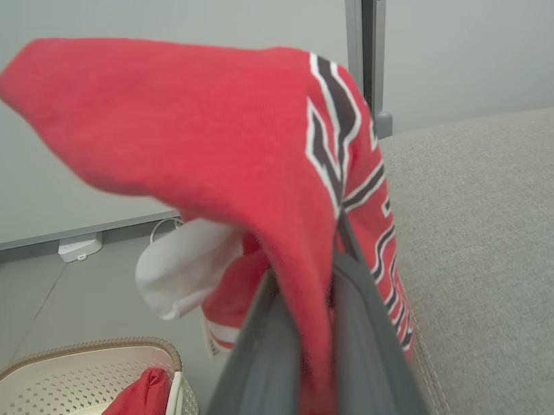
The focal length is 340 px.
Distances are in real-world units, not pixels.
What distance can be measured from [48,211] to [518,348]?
36.52 inches

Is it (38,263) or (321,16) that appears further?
(38,263)

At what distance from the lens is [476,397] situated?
0.190 metres

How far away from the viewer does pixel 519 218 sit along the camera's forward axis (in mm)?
259

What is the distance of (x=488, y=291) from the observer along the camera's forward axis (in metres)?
0.226

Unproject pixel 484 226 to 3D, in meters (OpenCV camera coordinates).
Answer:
(0.178, 0.017, 0.266)

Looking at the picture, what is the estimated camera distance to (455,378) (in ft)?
0.668

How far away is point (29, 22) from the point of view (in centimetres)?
57.0

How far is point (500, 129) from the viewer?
1.232ft

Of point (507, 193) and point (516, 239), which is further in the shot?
point (507, 193)

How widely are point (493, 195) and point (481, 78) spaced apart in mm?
519

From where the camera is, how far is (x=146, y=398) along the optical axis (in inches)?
19.64

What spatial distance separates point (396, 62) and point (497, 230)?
1.632ft

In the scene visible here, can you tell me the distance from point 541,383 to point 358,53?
60.4 centimetres

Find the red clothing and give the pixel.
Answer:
[194, 121]

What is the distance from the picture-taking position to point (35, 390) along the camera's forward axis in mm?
531

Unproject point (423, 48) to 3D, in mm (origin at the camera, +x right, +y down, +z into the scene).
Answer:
(290, -320, 618)

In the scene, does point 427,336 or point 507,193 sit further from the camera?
point 507,193
